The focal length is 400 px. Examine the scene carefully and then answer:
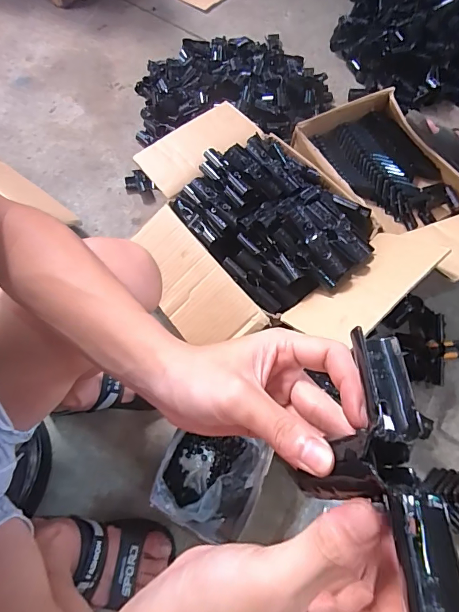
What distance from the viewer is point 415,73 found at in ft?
3.377

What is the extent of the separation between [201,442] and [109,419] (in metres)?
0.172

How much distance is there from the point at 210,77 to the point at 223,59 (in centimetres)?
8.4

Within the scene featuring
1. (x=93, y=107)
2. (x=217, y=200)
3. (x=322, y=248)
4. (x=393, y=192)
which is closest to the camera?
(x=322, y=248)

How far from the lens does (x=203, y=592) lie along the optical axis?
0.752 feet

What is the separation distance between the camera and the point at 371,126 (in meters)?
0.943

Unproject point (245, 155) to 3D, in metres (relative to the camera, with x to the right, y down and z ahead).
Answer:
(0.031, -0.294, 0.746)

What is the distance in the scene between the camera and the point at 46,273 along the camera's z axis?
1.088 feet

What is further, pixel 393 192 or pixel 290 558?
pixel 393 192

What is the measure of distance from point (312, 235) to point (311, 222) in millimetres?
25

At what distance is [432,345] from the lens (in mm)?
824

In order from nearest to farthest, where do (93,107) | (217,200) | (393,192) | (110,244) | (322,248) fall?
1. (110,244)
2. (322,248)
3. (217,200)
4. (393,192)
5. (93,107)

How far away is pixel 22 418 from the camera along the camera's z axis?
0.524 meters

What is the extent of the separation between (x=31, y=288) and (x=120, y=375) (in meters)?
0.110

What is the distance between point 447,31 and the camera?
39.34 inches

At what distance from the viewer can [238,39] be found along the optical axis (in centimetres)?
104.7

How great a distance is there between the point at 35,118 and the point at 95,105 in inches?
6.55

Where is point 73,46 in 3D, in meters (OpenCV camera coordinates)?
(-0.478, -0.795, 1.083)

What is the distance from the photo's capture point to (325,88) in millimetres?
1018

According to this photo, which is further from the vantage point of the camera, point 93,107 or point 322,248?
point 93,107

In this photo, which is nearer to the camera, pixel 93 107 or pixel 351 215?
pixel 351 215

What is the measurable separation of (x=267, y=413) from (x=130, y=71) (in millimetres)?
1117

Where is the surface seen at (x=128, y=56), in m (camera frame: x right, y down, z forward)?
(-0.298, -0.741, 1.065)
